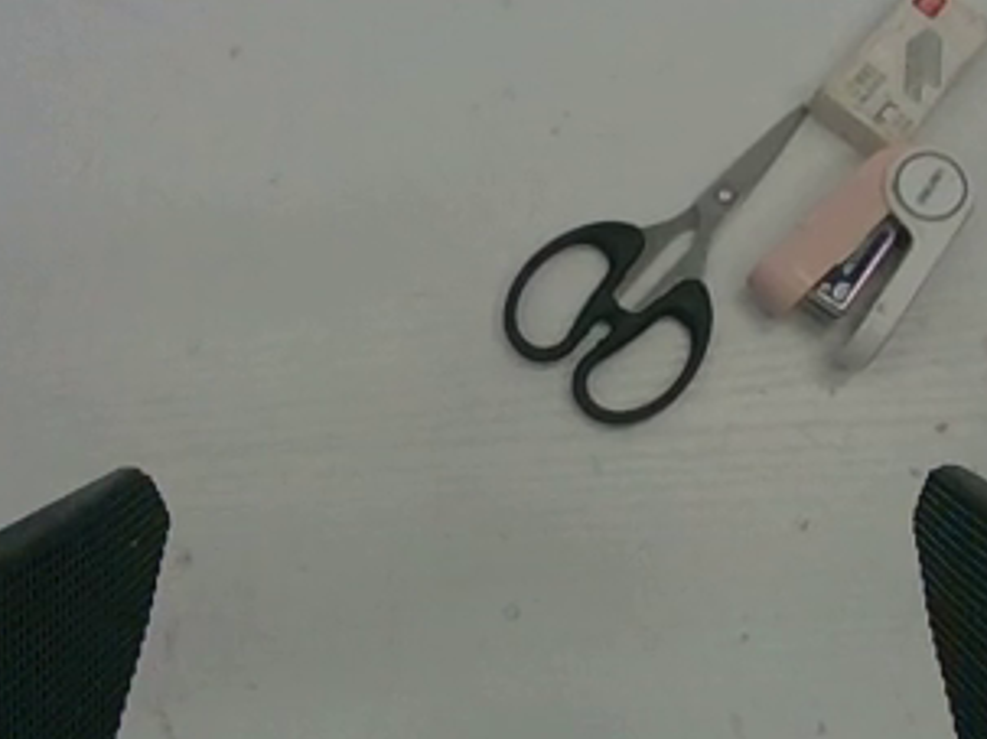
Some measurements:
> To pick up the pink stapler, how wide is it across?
35 mm
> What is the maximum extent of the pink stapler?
57 mm
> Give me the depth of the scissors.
376 mm
